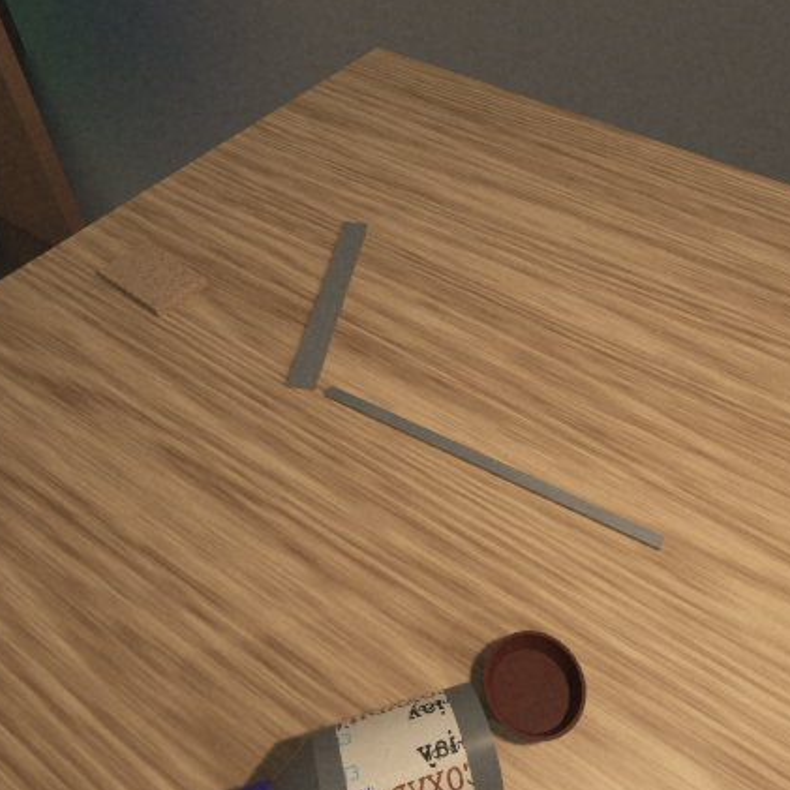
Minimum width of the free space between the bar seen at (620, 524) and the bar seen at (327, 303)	10 millimeters
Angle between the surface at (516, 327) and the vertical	90°
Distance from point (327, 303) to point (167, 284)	145 millimeters
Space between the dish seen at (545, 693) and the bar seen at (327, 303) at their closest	241 millimeters
